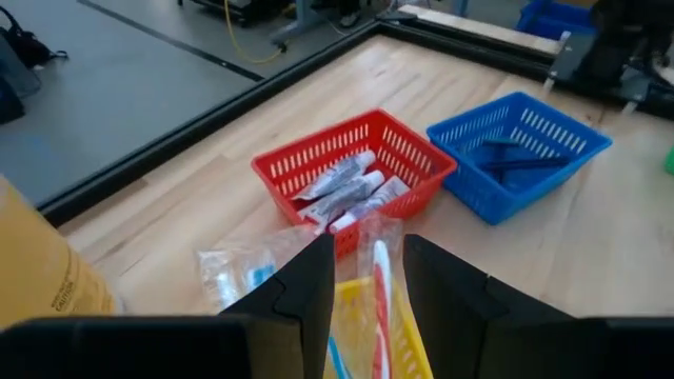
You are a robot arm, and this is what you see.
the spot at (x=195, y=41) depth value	8.2 feet
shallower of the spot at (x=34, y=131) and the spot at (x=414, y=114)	The spot at (x=414, y=114)
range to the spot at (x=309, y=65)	1.7 feet
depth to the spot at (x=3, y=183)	0.5 feet
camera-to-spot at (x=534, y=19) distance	7.7 feet
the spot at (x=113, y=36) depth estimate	8.3 feet
